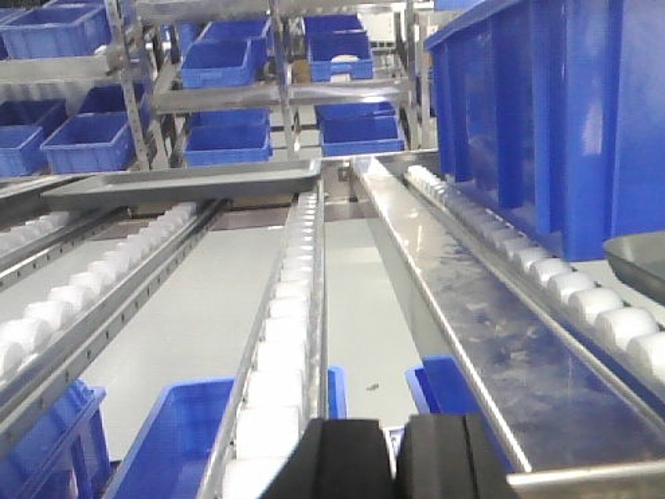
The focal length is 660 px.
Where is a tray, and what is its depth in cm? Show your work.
Position in the image: (245, 180)
Edge pixels: (42, 196), (319, 174)
Apparent size = √((319 - 42)² + (196 - 174)²) = 278 px
Physical size ≈ 34.6 cm
Distance from the camera = focal length · physical size / apparent size = 660 · 34.6 / 278 = 82.1 cm
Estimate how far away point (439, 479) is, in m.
0.094
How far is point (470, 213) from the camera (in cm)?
65.3
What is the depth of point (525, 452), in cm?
19.1
